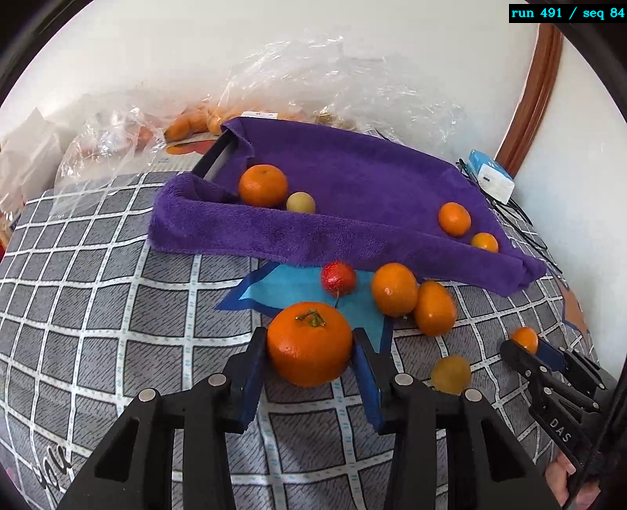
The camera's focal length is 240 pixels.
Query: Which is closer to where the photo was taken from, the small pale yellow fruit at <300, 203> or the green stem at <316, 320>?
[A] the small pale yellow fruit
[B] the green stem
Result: B
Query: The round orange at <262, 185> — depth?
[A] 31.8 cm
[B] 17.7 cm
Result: B
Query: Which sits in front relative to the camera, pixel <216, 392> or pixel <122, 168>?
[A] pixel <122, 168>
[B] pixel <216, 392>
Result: B
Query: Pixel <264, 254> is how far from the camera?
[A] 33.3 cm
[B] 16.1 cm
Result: B
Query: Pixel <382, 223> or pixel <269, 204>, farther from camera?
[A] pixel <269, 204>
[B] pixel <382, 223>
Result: B
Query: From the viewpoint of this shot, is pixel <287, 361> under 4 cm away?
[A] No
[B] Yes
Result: A
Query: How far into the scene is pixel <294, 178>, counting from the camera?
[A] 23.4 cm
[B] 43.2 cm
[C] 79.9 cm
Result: A
